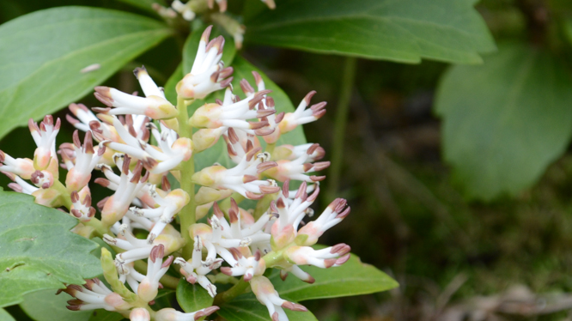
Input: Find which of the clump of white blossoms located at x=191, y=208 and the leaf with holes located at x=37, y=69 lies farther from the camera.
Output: the leaf with holes
